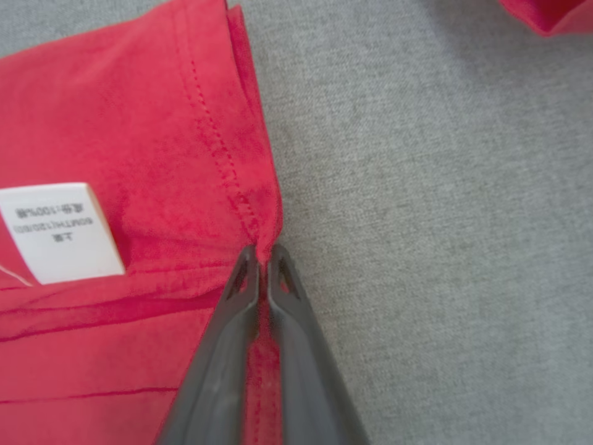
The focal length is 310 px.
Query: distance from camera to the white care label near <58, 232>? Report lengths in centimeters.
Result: 8.4 centimeters.
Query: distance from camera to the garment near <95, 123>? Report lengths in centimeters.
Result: 9.5 centimeters.
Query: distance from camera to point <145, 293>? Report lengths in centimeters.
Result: 9.7 centimeters.
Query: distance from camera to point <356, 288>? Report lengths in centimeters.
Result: 9.6 centimeters.
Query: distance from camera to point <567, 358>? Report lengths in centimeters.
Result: 9.7 centimeters.
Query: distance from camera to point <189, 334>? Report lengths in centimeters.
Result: 9.7 centimeters.
